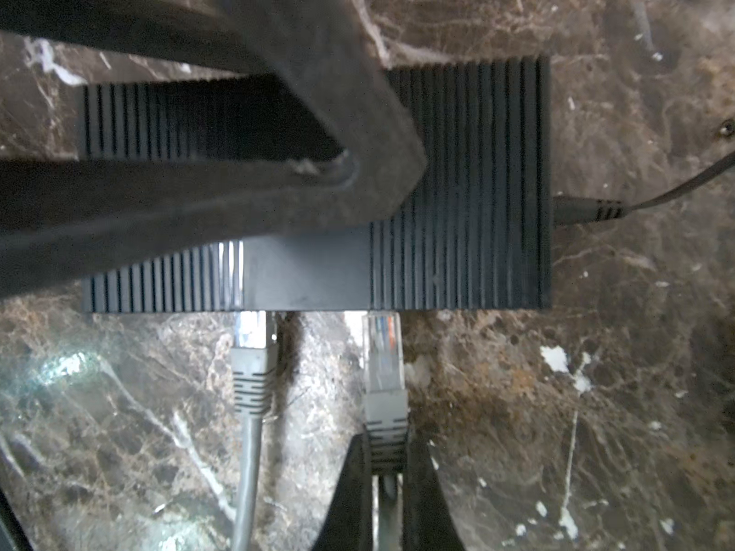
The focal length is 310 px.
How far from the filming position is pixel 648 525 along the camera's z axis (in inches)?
4.07

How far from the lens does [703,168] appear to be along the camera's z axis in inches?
3.88

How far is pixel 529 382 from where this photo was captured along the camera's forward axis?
108 mm

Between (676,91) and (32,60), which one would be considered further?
(32,60)

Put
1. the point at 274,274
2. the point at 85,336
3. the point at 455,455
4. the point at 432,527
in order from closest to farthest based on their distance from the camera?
the point at 432,527 → the point at 274,274 → the point at 455,455 → the point at 85,336

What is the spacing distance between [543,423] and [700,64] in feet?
0.425

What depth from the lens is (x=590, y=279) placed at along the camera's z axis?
105mm

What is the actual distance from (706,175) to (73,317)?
9.57 inches

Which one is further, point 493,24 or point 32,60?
point 32,60

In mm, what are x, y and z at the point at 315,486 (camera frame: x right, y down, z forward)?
(-19, 76, 120)

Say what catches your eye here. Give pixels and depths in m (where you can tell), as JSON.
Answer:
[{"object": "plug", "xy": [382, 348]}, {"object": "power cord", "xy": [588, 210]}, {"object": "switch", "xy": [458, 191], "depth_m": 0.077}]

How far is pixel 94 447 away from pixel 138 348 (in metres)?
0.043

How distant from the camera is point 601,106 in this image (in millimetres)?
103

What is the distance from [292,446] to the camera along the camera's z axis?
0.397 ft

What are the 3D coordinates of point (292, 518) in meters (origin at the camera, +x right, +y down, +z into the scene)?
(-0.028, 0.087, 0.122)

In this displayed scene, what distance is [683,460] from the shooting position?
3.99 inches

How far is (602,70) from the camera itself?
10.3cm

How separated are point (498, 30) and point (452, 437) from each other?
0.139 m
